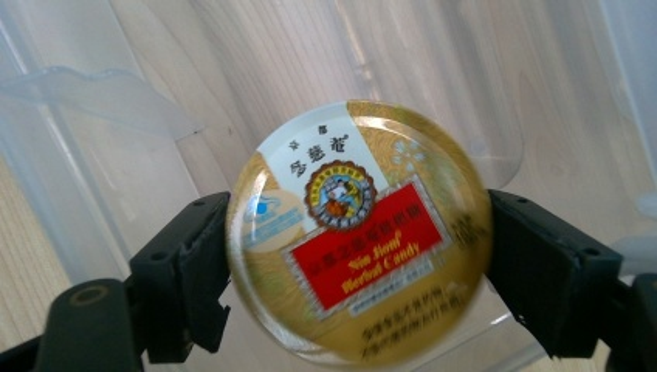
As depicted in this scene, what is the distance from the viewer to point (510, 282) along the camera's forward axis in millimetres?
81

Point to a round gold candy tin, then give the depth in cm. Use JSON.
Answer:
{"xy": [357, 233], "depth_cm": 7.8}

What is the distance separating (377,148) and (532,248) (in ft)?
0.132

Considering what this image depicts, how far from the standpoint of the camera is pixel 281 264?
3.06 inches

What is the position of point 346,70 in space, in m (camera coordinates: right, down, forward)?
(0.009, -0.059, 0.173)

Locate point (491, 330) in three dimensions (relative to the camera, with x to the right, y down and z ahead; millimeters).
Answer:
(96, 84, 195)

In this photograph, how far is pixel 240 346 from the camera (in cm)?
17.2

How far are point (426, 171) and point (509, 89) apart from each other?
0.143 m

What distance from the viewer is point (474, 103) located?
0.185m

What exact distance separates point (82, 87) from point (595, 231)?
289 mm

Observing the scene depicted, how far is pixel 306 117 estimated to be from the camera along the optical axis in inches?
3.09

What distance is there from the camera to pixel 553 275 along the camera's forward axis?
0.221 feet

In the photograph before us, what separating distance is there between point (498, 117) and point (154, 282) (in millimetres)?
188

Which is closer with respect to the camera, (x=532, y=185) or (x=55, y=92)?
(x=55, y=92)

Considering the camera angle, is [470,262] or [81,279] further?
[81,279]

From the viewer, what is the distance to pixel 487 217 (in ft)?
0.271

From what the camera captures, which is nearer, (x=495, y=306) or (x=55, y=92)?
(x=55, y=92)

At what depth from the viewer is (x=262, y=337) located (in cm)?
17.4
